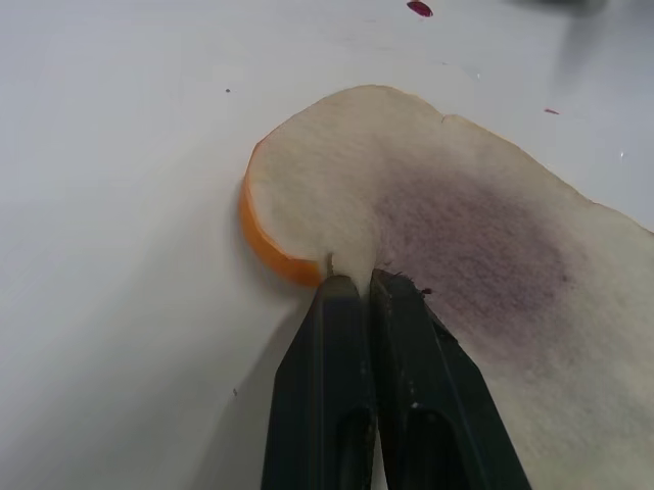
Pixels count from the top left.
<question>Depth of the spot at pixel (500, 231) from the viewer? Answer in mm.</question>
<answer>roughly 119 mm</answer>
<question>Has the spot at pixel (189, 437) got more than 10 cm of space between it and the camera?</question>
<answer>no</answer>
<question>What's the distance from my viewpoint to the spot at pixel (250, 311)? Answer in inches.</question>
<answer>roughly 4.0 in</answer>
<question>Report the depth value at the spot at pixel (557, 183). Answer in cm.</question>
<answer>roughly 13.6 cm</answer>
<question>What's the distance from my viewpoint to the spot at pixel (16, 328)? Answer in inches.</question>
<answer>roughly 3.6 in</answer>
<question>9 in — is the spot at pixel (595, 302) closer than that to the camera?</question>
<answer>yes</answer>
